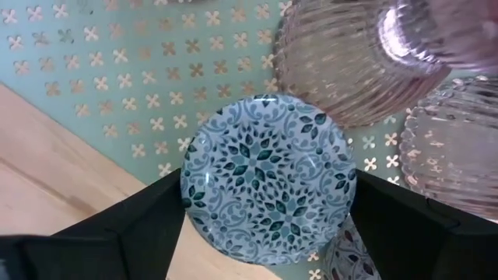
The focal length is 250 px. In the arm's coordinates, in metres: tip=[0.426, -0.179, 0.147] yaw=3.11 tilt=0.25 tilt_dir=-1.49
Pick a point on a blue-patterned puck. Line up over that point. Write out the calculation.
Blue-patterned puck: pixel (268, 175)
Spot straight below the gripper: (272, 183)
Error right in the image ≈ -0.003 m
Error up in the image ≈ 0.008 m
Image right, in the arm's axes = (cos(yaw), sin(yaw)) = (cos(3.11), sin(3.11)) = (-1.000, 0.032)
Image up, in the arm's axes = (-sin(yaw), cos(yaw)) = (-0.032, -1.000)
Move = error right · image right + error up · image up = -0.003 · (-1.000, 0.032) + 0.008 · (-0.032, -1.000) = (0.003, -0.008) m
New position = tip + move = (0.426, -0.179) + (0.003, -0.008) = (0.429, -0.187) m
Length of the move = √(0.003² + (-0.008)²) = 0.009 m
Lined up already (within 0.02 m)? 0.009 < 0.02, so yes
